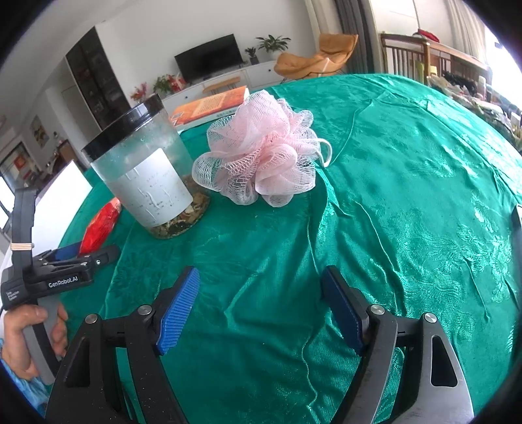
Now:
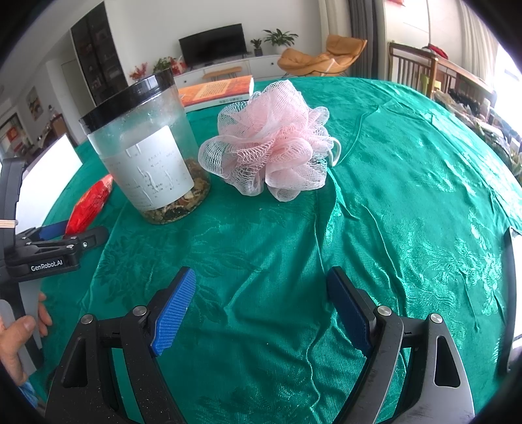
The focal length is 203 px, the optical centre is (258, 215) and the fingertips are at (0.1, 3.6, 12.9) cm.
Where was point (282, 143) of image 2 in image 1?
[269, 151]
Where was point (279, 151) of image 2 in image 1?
[266, 159]
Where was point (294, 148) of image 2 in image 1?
[279, 155]
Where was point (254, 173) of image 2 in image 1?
[244, 183]
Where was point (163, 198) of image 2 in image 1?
[165, 214]
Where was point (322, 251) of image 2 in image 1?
[315, 251]
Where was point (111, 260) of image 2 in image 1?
[123, 275]
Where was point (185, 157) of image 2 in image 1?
[181, 174]
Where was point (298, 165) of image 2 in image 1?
[285, 170]
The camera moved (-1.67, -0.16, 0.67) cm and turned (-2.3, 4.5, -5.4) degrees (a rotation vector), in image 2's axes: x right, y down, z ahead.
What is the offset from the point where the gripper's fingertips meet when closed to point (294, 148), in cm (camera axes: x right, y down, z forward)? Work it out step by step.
Same point in image 1: (279, 155)
Lens distortion: small
Corrected for the turn = (279, 155) rotated by (2.3, -4.5, 5.4) degrees = (269, 148)
Disparity in x = 269 - 294 = -25 px
Pixels from centre = 269 - 258 = 11 px
Depth = (focal length · move right - pixels from centre · move ahead) / disparity = (203 · (-1.67) - 11 · 0.67) / (-25) = (-339.01 - 7.37) / (-25) = -346.38 / (-25) = 13.9 cm
Right of the camera ≈ 2.5 cm
Down from the camera ≈ -4.8 cm
From the fingertips = (right, down, depth) - fingertips = (2.5, -4.8, 13.9) - (0.1, 3.6, 12.9) = (2.4, -8.4, 1.0) cm
Is that point where the fingertips would close? no
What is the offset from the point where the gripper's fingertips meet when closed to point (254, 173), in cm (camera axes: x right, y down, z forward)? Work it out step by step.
Same point in image 1: (244, 183)
Lens distortion: small
Corrected for the turn = (244, 183) rotated by (2.3, -4.5, 5.4) degrees = (231, 172)
Disparity in x = 231 - 254 = -23 px
Pixels from centre = 231 - 258 = -27 px
Depth = (focal length · move right - pixels from centre · move ahead) / disparity = (203 · (-1.67) - (-27) · 0.67) / (-23) = (-339.01 - (-18.09)) / (-23) = -320.92 / (-23) = 14.0 cm
Right of the camera = (x - centre x) · depth / focal length = (254 - 258) · 14.0 / 203 = -0.3 cm
Down from the camera = (y - centre y) · depth / focal length = (173 - 215) · 14.0 / 203 = -2.9 cm
From the fingertips = (right, down, depth) - fingertips = (-0.3, -2.9, 14.0) - (0.1, 3.6, 12.9) = (-0.4, -6.5, 1.1) cm
Is that point where the fingertips would close? no
